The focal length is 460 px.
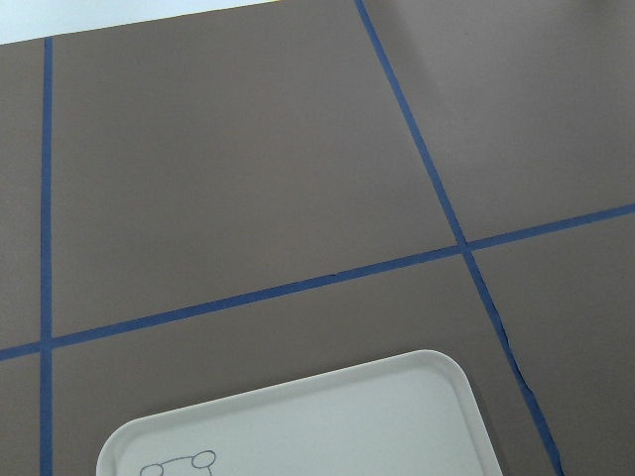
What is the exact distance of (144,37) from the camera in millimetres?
579

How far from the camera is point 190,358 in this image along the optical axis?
0.407 m

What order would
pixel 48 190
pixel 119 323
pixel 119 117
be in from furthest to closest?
pixel 119 117 > pixel 48 190 > pixel 119 323

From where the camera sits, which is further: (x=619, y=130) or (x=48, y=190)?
(x=619, y=130)

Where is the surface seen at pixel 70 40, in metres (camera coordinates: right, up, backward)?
(-0.309, 0.251, -0.575)

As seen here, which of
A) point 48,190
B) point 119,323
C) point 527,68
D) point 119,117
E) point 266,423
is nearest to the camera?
point 266,423

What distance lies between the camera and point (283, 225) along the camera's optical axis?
0.466 metres

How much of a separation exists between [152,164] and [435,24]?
1.306 ft

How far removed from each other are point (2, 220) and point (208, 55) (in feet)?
0.973

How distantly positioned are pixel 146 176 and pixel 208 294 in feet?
0.502

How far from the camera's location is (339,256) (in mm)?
452

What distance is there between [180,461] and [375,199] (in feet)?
0.983

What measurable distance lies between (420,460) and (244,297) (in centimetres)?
20.5

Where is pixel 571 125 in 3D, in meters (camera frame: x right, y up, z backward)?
(0.290, 0.133, -0.529)

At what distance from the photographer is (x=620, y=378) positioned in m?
0.405

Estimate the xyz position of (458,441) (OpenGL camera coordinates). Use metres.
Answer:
(0.116, -0.166, -0.379)

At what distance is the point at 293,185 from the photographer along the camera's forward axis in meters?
0.487

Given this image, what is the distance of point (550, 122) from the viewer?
20.89 inches

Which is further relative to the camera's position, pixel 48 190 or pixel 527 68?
pixel 527 68

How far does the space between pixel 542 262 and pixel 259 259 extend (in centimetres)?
27.7

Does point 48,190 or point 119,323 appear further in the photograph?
point 48,190

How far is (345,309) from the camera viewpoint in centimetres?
42.9

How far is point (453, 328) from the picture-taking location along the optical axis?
42.2cm
